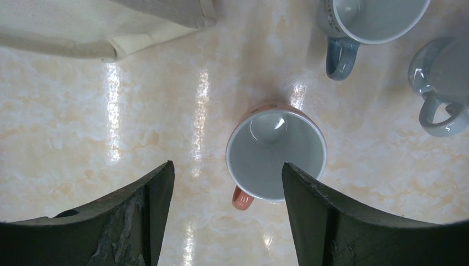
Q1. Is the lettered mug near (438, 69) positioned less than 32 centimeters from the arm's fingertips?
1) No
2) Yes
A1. 2

